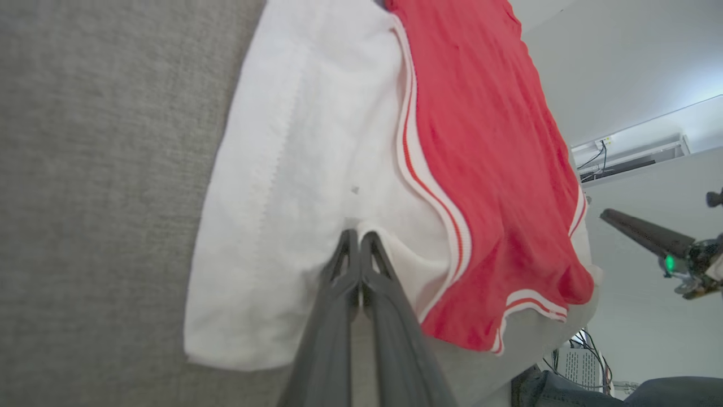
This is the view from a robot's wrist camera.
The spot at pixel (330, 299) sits 7.0 centimeters from the camera.
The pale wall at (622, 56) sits 77.9 centimeters from the camera.
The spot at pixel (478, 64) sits 21.0 centimeters from the camera.
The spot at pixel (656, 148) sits 112.2 centimeters from the camera.
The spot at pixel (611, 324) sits 104.6 centimeters from the camera.
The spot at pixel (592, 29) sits 69.4 centimeters from the camera.
